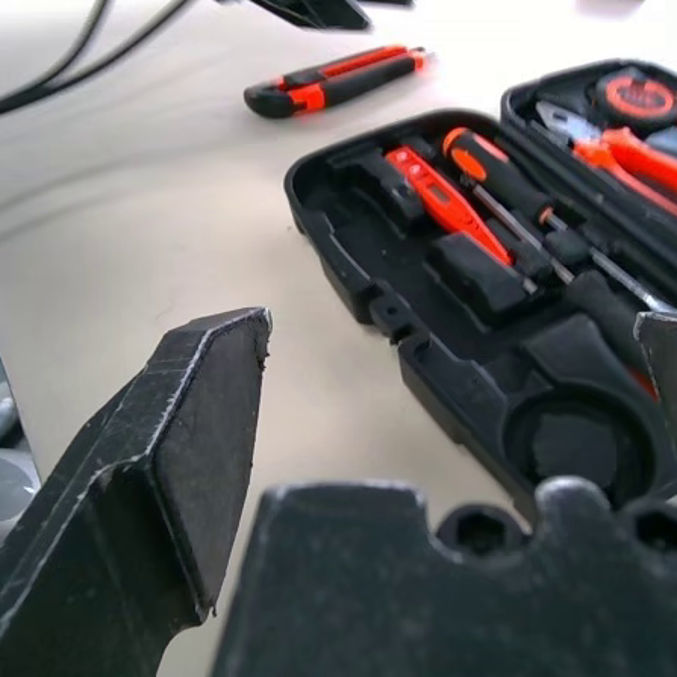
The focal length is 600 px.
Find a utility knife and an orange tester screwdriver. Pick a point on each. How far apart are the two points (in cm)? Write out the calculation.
Utility knife: pixel (340, 79), depth: about 40.2 cm
Orange tester screwdriver: pixel (444, 205), depth: about 31.5 cm
Difference across the image: about 12.0 cm
Depth difference = 40.2 - 31.5 = 8.7 cm
Distance = sqrt(difference across the image^2 + depth difference^2) = sqrt(12.0^2 + 8.7^2) = 14.8 cm
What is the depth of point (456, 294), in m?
0.29
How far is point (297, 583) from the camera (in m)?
0.04
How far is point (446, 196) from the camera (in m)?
0.32
